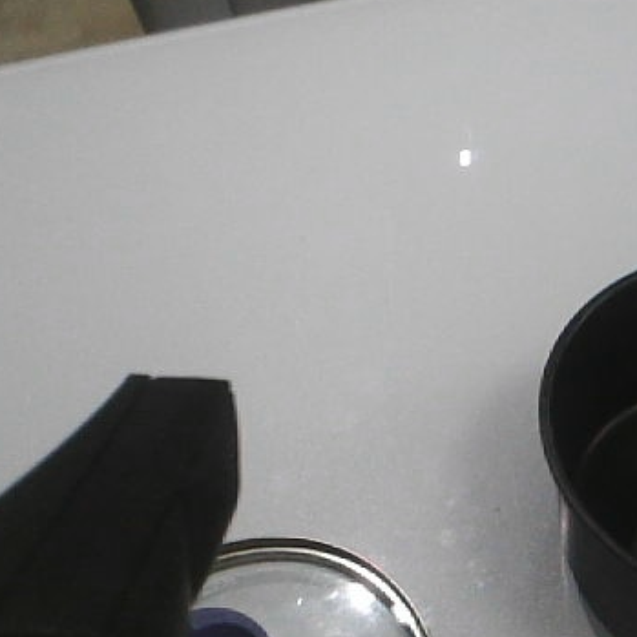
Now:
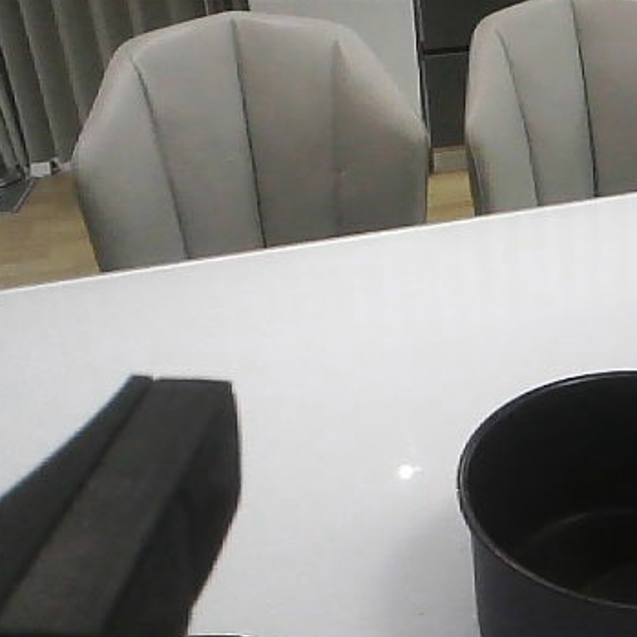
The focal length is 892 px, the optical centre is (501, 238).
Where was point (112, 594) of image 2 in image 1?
on the gripper
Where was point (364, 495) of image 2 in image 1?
[428, 351]
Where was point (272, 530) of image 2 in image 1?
[332, 393]
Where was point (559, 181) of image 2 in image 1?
out of view
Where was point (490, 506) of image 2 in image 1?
[570, 410]
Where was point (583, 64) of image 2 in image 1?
out of view
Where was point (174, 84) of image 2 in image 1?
out of view
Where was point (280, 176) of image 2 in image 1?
out of view
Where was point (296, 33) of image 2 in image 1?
out of view
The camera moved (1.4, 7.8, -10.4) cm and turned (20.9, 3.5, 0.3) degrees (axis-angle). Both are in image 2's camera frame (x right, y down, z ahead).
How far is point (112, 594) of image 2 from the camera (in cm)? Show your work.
In image 1: it moves with the camera, so can't triangulate
Depth by eye ≈ 7.8 cm
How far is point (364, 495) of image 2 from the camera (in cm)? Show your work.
In image 1: (428, 351)
Lens distortion: small
Without the rotation = (428, 351) rotated by (-20.9, -3.5, -0.3) degrees = (361, 718)
Shift in y = 718 - 495 = 223 px
Pixels from centre = 718 - 238 = 480 px
Depth = (focal length · move down - pixels from centre · move ahead) / shift = (892 · 7.8 - 480 · (-10.4)) / 223 = (6957.6 - (-4992)) / 223 = 11949.6 / 223 = 53.6 cm
